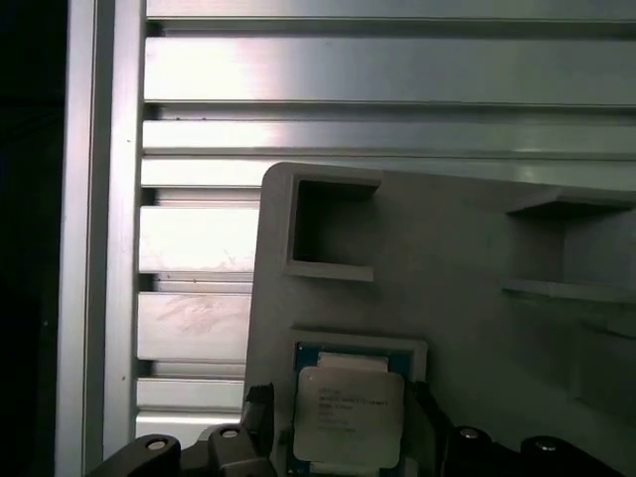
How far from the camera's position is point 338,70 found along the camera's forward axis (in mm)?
182

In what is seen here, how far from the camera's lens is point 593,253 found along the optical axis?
152mm

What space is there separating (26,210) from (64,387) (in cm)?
105.2

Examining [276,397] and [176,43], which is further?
[176,43]

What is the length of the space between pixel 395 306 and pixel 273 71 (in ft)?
0.396

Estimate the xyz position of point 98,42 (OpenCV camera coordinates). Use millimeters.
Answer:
(-102, -94, 184)

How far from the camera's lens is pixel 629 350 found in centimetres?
14.6

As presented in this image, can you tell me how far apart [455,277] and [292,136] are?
0.318 feet

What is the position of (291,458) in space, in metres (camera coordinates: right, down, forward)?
(-0.010, 0.087, 0.158)

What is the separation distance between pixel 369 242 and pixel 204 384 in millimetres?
99

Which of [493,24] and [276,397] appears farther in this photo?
[493,24]

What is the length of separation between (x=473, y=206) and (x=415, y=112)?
0.050 m

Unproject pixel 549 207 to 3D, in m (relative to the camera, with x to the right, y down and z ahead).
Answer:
(0.089, -0.014, 0.150)

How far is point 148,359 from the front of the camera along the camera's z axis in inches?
7.11

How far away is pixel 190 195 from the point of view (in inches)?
7.26

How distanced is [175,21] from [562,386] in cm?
24.2

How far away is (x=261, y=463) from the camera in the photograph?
0.295 ft

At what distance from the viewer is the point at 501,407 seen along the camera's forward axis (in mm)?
170

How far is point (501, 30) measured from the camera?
0.593 feet

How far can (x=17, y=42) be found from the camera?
39.60 inches
